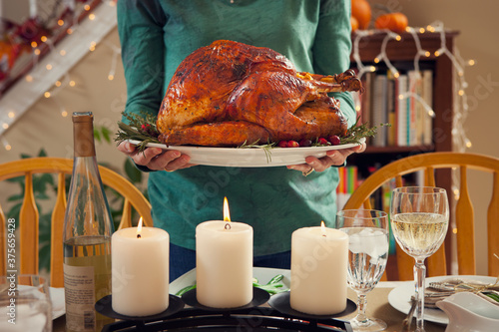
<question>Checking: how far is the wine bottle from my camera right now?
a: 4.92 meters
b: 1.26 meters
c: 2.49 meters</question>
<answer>b</answer>
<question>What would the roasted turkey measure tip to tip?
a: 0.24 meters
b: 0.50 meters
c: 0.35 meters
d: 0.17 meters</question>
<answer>c</answer>
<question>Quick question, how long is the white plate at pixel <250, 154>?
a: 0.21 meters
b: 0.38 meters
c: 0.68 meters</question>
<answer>b</answer>
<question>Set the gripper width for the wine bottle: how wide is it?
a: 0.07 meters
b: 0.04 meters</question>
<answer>a</answer>
